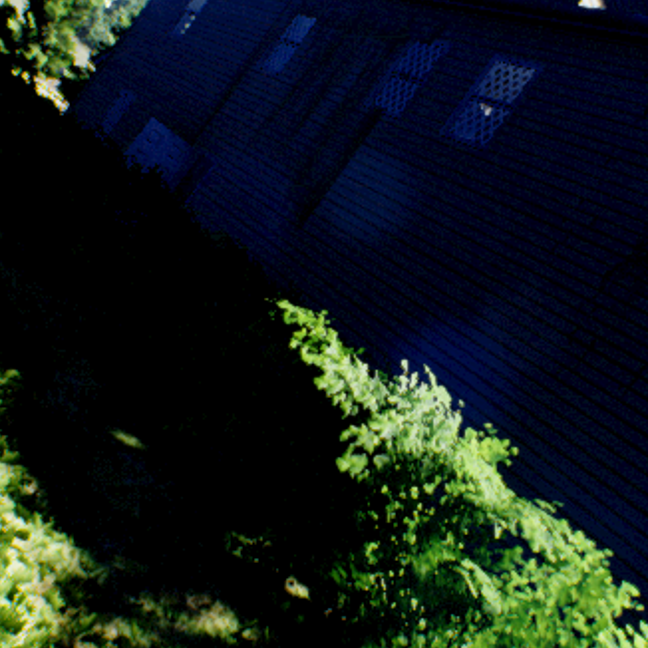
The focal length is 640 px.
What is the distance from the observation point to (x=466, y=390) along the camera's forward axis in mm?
7878

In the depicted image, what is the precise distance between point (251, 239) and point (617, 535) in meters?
7.79

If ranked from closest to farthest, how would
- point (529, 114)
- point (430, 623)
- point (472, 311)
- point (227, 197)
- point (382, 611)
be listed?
point (430, 623) → point (382, 611) → point (472, 311) → point (529, 114) → point (227, 197)

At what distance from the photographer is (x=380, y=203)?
10.0m

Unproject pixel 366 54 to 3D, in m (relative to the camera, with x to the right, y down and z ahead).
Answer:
(0.85, -5.16, 11.72)

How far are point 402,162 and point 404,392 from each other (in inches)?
277

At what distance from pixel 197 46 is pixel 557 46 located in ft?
33.1

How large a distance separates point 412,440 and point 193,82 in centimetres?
1399

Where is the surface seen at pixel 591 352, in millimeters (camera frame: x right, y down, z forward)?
(3098, 312, 7043)

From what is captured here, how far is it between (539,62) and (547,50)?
0.23 m

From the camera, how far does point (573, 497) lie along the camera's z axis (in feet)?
21.8

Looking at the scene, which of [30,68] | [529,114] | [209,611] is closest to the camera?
[209,611]

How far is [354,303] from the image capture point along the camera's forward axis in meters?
9.57

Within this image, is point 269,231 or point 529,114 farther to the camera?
point 269,231

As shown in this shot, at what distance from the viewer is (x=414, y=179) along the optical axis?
32.0 feet

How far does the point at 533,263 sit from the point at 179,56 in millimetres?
12209

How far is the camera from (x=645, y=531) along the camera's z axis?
6099 millimetres

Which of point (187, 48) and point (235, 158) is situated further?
point (187, 48)

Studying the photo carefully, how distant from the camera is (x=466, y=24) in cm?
1036

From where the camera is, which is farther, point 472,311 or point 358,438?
point 472,311

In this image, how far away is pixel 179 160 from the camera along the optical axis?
14084mm

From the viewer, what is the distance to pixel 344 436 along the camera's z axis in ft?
11.2

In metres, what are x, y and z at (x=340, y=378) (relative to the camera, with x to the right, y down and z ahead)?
(0.13, 0.32, 4.04)
